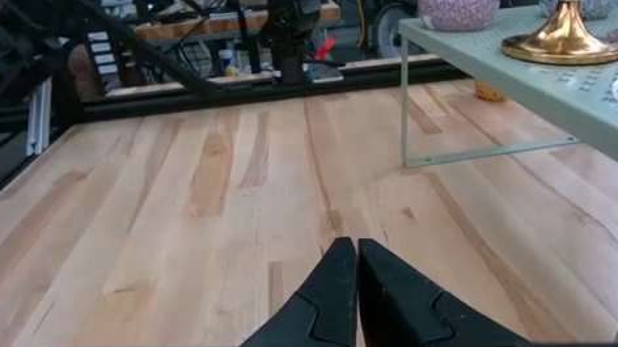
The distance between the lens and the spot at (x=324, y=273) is 84 mm.
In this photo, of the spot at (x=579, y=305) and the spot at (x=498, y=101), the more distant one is the spot at (x=498, y=101).
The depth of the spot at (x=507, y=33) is 307 mm.
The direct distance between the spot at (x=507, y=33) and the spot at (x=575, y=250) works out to 171 mm.
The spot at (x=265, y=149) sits 531 mm from the camera.
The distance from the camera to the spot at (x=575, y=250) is 314 mm.
